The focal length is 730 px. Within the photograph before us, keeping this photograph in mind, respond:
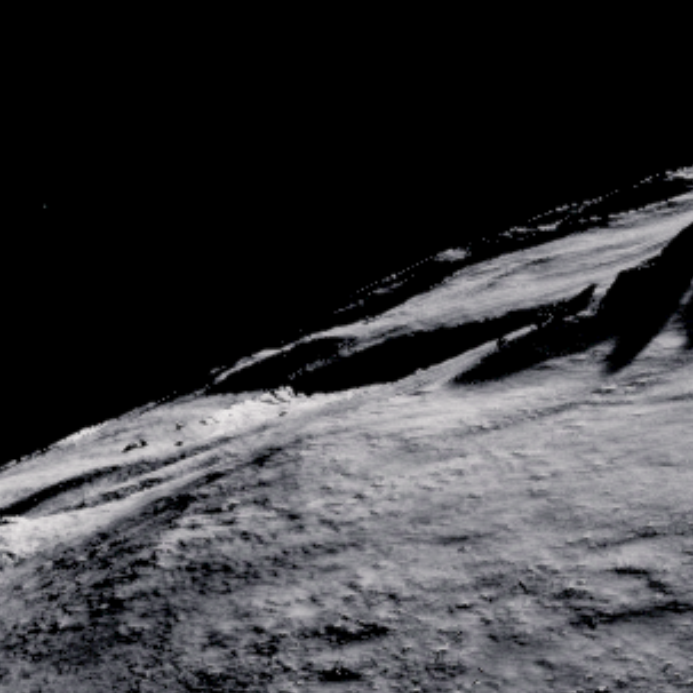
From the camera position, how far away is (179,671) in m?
11.3

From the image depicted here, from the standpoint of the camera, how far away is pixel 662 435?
14.7m

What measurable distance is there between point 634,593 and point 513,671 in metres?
1.96

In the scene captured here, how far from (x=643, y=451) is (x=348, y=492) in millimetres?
7232

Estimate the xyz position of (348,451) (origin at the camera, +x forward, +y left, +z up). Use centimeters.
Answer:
(2200, -8, -337)

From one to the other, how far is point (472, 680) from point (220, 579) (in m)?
7.93

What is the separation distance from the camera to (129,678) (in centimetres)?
1172

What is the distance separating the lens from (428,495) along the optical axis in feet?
51.6

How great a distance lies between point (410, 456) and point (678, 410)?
270 inches

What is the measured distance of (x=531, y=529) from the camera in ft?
39.5

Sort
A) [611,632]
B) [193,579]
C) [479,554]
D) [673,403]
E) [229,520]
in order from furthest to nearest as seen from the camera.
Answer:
1. [229,520]
2. [673,403]
3. [193,579]
4. [479,554]
5. [611,632]

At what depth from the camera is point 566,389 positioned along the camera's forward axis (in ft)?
75.6

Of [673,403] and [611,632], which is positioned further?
[673,403]

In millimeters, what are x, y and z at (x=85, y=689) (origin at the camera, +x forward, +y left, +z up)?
(11936, 4473, -5952)

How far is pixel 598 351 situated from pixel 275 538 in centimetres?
1582

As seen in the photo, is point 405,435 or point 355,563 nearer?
point 355,563

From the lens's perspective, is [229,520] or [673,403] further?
[229,520]

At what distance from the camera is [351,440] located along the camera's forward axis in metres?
24.0

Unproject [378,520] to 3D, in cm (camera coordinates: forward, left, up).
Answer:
(1526, -69, -382)

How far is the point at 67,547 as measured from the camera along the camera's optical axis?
2825 cm

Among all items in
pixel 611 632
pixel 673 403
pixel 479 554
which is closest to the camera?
pixel 611 632

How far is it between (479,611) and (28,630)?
42.0 feet

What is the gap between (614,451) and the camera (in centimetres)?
1473
